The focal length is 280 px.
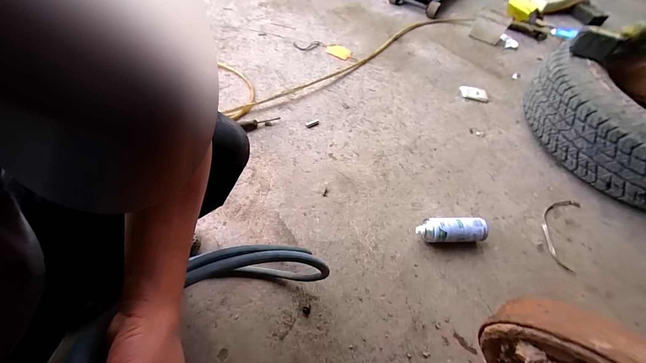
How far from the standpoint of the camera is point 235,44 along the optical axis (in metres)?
1.162

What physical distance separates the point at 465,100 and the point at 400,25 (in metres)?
0.509

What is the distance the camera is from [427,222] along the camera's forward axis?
29.27 inches

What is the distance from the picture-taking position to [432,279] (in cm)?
71.4

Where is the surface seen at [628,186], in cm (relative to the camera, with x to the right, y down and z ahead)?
(87.0, 1.4, 79.8)

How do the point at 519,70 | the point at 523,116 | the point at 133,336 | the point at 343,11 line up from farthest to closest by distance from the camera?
1. the point at 343,11
2. the point at 519,70
3. the point at 523,116
4. the point at 133,336

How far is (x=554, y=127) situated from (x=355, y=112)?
63.7cm

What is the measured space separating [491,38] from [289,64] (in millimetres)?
913

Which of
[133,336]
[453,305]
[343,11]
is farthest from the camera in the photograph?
[343,11]

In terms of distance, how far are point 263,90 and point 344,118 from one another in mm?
317

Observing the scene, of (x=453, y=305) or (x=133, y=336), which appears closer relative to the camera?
(x=133, y=336)

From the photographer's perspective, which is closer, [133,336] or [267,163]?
[133,336]

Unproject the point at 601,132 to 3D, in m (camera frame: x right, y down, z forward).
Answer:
(0.782, -0.139, 0.786)

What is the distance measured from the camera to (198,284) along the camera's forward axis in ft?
2.108

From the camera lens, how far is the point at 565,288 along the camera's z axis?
726 mm

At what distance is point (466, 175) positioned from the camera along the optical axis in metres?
0.899

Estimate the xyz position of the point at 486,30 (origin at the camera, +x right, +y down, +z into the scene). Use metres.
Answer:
(0.719, -0.662, 1.231)

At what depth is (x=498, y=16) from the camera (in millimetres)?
1187

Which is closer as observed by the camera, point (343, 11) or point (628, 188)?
point (628, 188)

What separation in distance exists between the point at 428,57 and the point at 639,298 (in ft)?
3.397

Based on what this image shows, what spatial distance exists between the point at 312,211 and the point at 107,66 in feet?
1.888

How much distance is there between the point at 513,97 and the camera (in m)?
1.090

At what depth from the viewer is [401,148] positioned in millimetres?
936
